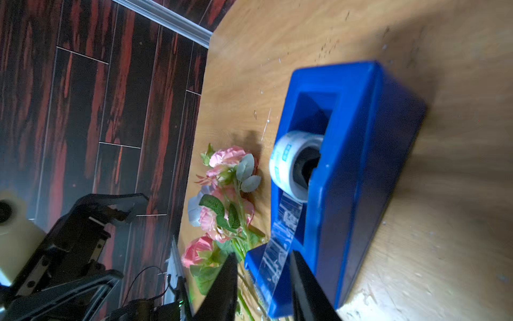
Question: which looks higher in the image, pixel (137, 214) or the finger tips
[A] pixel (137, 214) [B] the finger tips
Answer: A

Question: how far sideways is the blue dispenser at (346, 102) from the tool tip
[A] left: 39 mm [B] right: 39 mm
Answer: B

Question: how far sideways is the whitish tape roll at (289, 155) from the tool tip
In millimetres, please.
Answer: Right: 16 mm.

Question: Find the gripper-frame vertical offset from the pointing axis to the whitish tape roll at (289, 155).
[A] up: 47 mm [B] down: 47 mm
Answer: A

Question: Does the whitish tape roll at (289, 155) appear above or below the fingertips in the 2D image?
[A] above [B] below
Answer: A

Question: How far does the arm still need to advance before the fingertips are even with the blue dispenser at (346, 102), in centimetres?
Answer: 2.1 cm.

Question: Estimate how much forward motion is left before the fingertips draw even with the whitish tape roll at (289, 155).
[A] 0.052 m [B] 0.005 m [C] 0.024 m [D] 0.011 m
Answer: C

